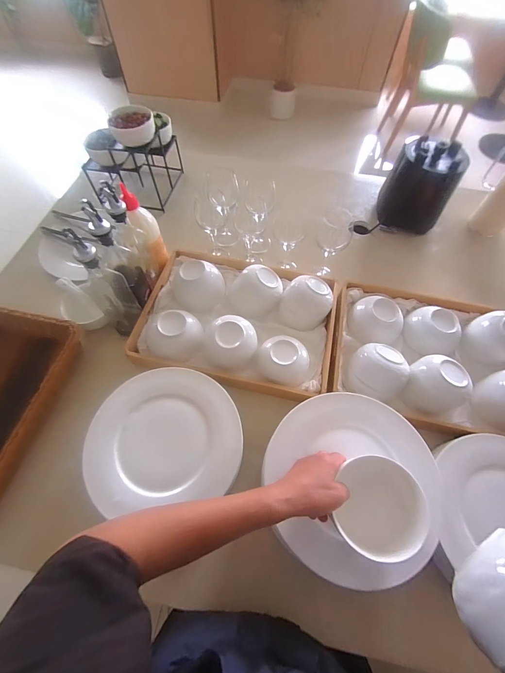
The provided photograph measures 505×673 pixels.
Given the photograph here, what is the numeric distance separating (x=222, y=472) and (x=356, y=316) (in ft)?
1.383

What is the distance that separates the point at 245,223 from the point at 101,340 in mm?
422

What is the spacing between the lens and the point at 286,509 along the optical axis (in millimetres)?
318

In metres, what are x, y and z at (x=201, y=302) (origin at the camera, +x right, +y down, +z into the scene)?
(-0.115, -0.076, 0.659)

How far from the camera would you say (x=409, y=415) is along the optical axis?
566 millimetres

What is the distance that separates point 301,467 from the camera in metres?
0.358

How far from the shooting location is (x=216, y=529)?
0.294 m

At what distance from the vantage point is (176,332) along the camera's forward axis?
0.589 meters

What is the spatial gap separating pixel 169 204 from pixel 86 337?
47.2cm

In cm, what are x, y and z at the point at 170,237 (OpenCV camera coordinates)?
(-24.7, -29.8, 87.4)

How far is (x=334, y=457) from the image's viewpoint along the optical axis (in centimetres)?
38.8

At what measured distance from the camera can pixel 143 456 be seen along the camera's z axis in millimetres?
470

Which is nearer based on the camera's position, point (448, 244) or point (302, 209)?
point (302, 209)

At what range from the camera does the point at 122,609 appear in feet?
0.716

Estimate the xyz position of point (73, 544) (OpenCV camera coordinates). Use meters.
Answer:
(-0.166, 0.193, 0.270)

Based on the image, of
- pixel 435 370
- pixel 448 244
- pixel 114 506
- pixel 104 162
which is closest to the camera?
pixel 114 506

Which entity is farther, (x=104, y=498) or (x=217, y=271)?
(x=217, y=271)

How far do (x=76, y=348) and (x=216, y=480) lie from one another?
388 mm

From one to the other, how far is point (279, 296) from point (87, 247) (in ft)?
1.206

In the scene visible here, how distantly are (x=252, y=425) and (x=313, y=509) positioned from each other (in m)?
0.239

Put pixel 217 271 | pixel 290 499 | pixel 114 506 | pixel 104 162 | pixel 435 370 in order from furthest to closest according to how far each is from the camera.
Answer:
1. pixel 104 162
2. pixel 217 271
3. pixel 435 370
4. pixel 114 506
5. pixel 290 499

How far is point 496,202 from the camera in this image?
78.8 cm

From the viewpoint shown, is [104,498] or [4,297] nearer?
[104,498]
